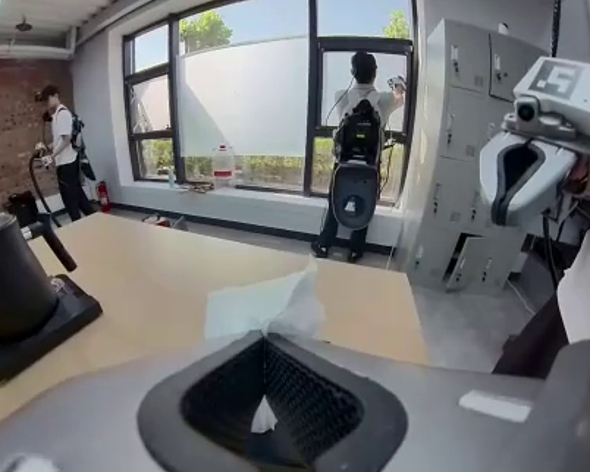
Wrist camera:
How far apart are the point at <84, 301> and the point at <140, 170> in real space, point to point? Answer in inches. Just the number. 135.0
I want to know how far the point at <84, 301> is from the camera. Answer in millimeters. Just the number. 253
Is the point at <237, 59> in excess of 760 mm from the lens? Yes
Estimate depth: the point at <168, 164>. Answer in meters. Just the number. 2.681
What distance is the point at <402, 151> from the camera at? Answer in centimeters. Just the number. 198.7
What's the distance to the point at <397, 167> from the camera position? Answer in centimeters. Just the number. 207.2
